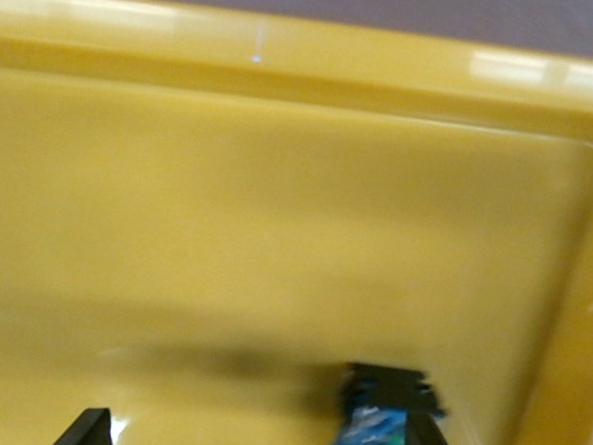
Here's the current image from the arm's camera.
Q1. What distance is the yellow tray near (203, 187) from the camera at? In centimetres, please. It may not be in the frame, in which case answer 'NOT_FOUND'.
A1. 17.6

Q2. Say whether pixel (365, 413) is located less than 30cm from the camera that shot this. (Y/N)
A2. Y

